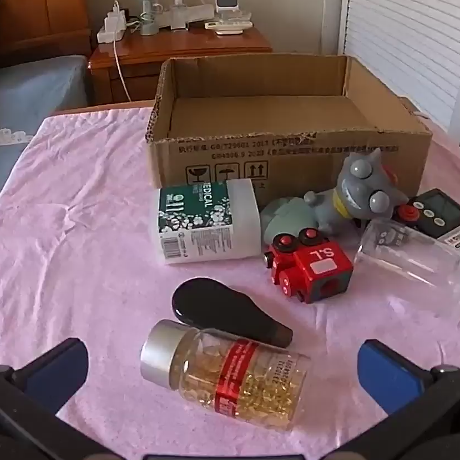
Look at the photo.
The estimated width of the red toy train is 6 cm.
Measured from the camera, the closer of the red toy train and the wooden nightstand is the red toy train.
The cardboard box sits 48 cm from the camera.
